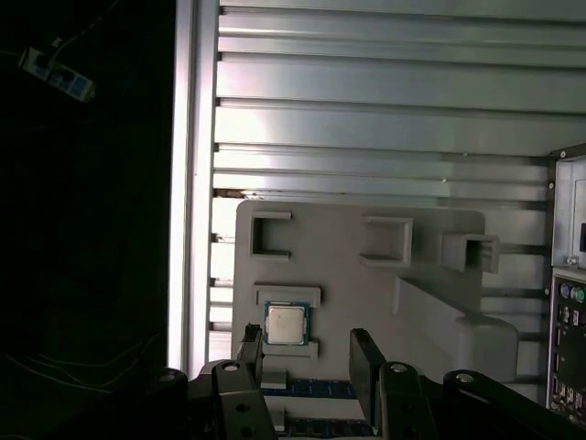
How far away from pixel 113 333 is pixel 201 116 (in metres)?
1.074

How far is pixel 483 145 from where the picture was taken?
1.049ft

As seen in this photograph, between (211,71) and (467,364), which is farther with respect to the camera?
(211,71)

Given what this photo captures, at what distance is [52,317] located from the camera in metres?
1.155

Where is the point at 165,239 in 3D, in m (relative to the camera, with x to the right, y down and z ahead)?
(-0.407, 0.047, 1.153)

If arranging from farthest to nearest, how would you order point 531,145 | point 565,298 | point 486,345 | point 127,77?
point 127,77, point 531,145, point 565,298, point 486,345

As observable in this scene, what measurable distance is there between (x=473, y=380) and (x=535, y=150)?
0.960ft

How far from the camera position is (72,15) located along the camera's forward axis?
1103 mm

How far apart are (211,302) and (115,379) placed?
1072 mm

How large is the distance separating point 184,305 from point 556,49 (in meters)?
0.400

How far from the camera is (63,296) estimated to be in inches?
45.32

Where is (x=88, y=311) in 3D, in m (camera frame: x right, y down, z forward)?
(-0.658, 0.277, 1.155)

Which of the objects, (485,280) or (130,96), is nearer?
(485,280)

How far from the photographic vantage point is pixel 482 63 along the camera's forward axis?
317mm

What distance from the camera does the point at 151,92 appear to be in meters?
1.124

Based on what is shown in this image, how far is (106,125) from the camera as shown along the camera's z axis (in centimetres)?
112.3

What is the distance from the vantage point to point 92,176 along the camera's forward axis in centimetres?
113.1

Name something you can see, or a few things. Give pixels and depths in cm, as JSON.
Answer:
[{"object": "cpu", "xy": [286, 323], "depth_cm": 30.5}]
